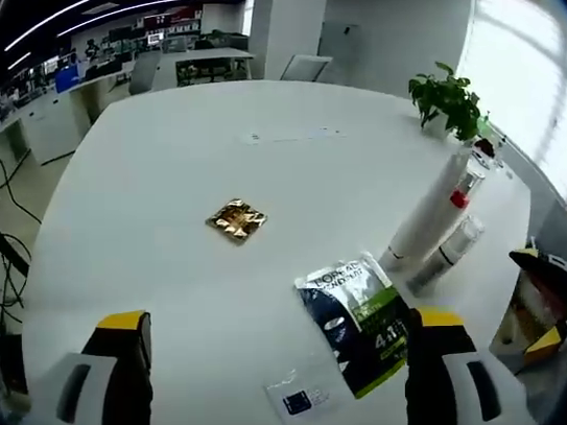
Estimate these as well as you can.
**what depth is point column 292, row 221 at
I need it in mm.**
roughly 317 mm

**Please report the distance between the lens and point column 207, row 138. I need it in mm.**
roughly 458 mm

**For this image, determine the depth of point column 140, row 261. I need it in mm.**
roughly 234 mm

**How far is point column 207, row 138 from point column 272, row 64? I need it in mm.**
roughly 2506 mm

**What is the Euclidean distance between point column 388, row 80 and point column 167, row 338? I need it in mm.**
roughly 3090 mm

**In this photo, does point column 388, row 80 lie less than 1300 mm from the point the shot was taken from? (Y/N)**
N

